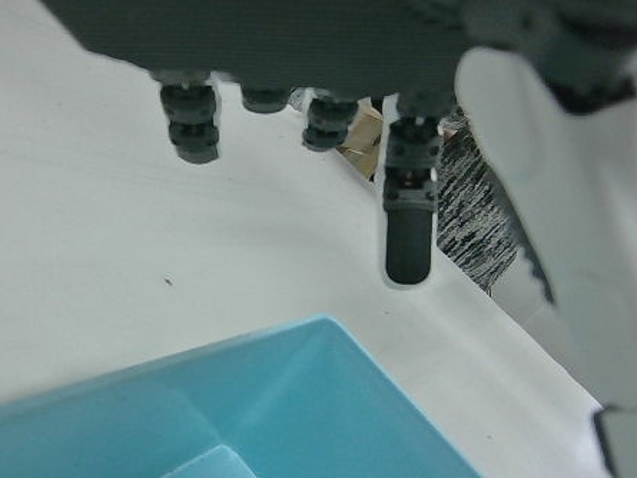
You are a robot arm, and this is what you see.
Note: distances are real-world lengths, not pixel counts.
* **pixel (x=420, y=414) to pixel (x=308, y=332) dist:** 7.2 cm
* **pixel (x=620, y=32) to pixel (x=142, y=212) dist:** 52.6 cm
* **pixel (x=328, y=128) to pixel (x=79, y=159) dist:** 42.8 cm
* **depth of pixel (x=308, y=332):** 36.3 cm
